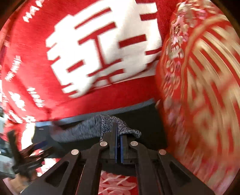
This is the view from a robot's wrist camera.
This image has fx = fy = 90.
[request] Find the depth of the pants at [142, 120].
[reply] I'd say 23.9cm.
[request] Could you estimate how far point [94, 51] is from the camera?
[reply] The depth is 21.1cm.
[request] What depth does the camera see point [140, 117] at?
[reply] About 24.5cm from the camera.
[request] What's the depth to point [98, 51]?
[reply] The camera is 21.1cm from point [98, 51].
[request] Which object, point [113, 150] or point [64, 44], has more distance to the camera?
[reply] Point [64, 44] is farther.
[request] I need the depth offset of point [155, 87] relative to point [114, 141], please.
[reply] 21.6cm, approximately.
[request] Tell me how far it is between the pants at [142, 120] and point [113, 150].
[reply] Close to 18.1cm.
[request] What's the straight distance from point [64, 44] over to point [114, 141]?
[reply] Just about 24.9cm.
